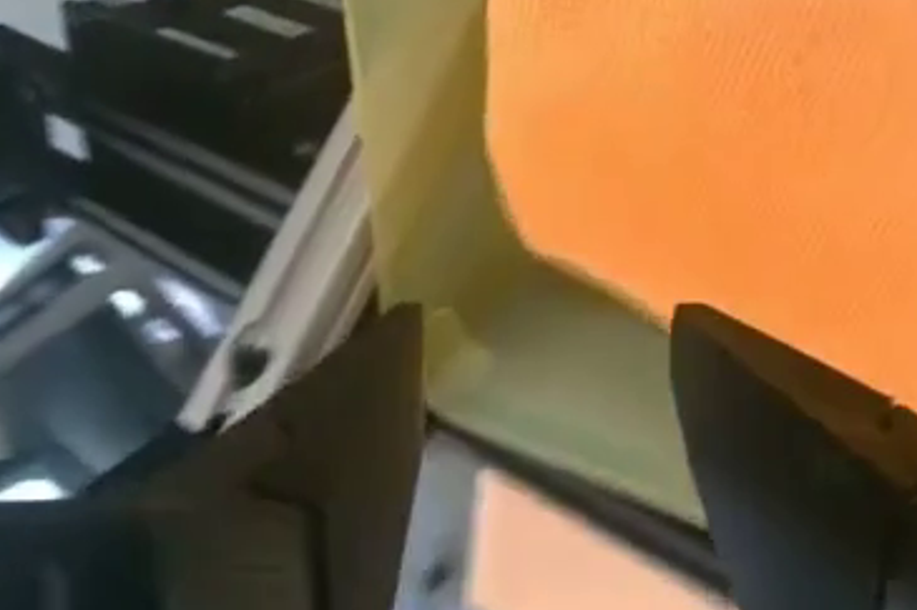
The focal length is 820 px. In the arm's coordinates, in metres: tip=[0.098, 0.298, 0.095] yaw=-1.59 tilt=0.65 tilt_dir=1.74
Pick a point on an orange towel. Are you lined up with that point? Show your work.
Orange towel: pixel (870, 64)
Where the gripper would land if lowered straight down: (780, 120)
Offset right in the picture ≈ 0.015 m
Offset up in the picture ≈ 0.015 m
Picture right, in the arm's axes = (cos(yaw), sin(yaw)) = (cos(-1.59), sin(-1.59)) = (-0.019, -1.000)
Picture up, in the arm's axes = (-sin(yaw), cos(yaw)) = (1.000, -0.019)
Move = offset right × picture right + offset up × picture up = 0.015 × (-0.019, -1.000) + 0.015 × (1.000, -0.019) = (0.015, -0.015) m
Target = tip + move = (0.098, 0.298) + (0.015, -0.015) = (0.113, 0.283) m
Length of the move = √(0.015² + (-0.015)²) = 0.021 m
Lined up (within 0.02 m)? 0.021 ≥ 0.02, so no
